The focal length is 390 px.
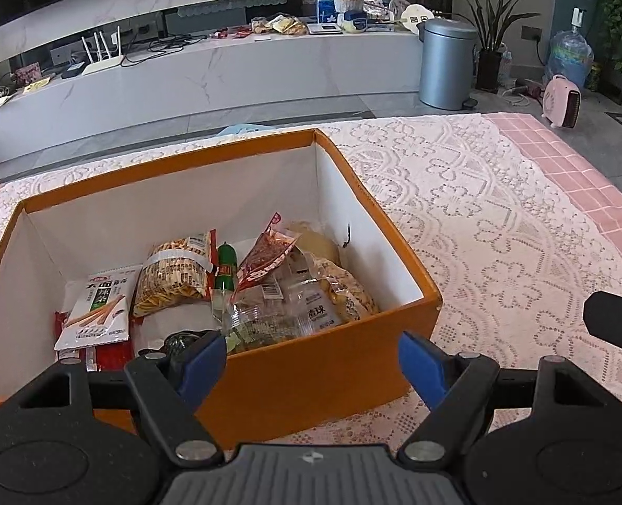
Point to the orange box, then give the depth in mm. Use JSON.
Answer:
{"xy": [310, 387], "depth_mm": 215}

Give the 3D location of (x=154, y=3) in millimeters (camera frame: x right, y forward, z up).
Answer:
(-736, 1448, 1159)

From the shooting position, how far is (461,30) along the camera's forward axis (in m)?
1.370

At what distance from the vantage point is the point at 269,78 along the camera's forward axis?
160.2cm

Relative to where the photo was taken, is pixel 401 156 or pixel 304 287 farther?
pixel 401 156

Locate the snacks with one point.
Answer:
(226, 285)

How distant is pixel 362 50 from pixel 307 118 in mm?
428

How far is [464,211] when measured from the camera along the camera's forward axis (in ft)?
1.427

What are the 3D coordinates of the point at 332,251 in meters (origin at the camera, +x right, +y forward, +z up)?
(0.017, 0.318, 0.001)

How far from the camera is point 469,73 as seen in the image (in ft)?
4.958

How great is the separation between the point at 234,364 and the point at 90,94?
176.3 centimetres

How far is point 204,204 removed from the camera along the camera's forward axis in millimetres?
355

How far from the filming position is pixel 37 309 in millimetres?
280

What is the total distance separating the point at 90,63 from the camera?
1477mm

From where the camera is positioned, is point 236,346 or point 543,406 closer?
point 543,406

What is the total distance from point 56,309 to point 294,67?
5.079 ft

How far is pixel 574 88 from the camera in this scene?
1370mm

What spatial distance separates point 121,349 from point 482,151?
1.771ft

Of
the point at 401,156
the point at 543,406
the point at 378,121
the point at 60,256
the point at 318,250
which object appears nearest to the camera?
the point at 543,406
